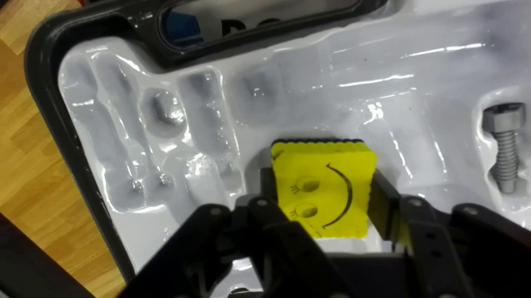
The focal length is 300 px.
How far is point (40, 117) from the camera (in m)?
0.345
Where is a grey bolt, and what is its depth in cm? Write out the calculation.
Location: (505, 149)
Opposite edges: (496, 183), (505, 103)
Span in pixels = sqrt((505 - 496)**2 + (183 - 103)**2) = 81 px
True span ~ 4.6 cm
Depth = focal length * true span / span in pixels = 300 * 4.6 / 81 = 17.0 cm
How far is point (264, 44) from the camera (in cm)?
15.6
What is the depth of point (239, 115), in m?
0.172
